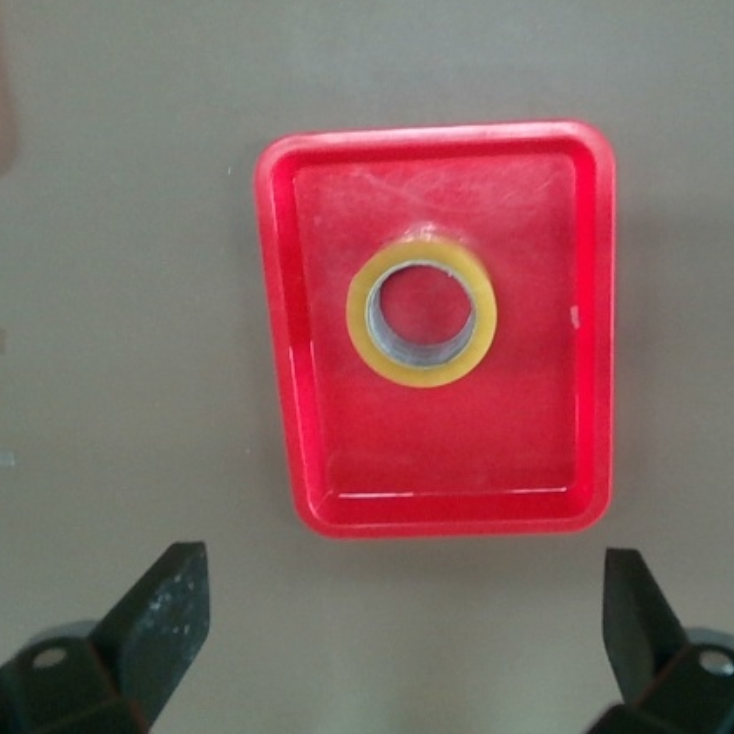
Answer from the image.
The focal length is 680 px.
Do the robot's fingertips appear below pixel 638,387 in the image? Yes.
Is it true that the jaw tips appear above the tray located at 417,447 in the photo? No.
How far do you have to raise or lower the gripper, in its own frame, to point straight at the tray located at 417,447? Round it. It's 10 cm down.
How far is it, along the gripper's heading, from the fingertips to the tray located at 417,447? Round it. About 41 cm, forward only.
